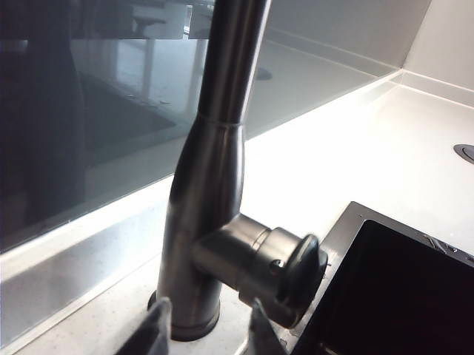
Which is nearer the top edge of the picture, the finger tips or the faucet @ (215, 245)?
the faucet @ (215, 245)
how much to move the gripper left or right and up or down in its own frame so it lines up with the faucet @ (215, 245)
0.6 cm left, 3.7 cm down
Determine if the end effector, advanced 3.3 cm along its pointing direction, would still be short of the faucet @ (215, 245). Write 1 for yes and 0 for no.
1
